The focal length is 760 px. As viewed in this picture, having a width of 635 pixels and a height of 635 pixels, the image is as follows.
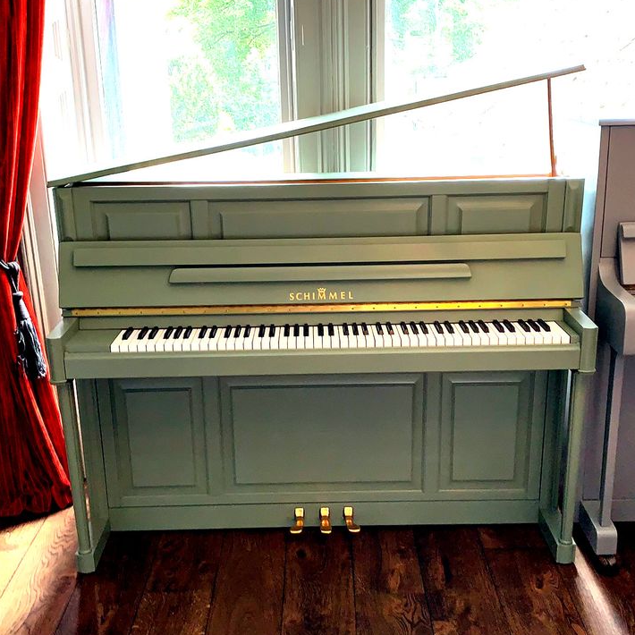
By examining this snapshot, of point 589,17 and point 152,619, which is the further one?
point 589,17

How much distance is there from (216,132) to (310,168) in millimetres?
422

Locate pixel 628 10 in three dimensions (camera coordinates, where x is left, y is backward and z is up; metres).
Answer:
(-1.16, -2.84, 1.14)

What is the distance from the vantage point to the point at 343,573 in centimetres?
248

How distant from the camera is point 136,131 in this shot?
309 centimetres

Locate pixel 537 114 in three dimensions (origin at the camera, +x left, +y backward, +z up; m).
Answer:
(-0.87, -3.01, 0.80)

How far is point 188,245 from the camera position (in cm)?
239

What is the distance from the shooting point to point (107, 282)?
7.77 feet

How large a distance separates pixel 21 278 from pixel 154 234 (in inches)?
26.6

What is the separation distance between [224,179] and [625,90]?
158 centimetres

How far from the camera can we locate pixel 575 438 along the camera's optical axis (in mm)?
2368

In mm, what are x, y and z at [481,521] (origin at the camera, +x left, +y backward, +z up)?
(-585, -2713, -728)

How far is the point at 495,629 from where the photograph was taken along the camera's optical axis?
222 centimetres

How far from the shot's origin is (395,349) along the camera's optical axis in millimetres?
2242

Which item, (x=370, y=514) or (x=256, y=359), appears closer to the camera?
(x=256, y=359)

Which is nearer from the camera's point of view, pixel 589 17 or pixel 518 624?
pixel 518 624

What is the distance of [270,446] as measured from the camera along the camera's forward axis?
261 centimetres

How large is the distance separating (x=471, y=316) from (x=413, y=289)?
0.20m

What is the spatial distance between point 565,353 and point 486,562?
784 mm

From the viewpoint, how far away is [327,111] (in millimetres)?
2941

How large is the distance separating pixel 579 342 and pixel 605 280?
285 millimetres
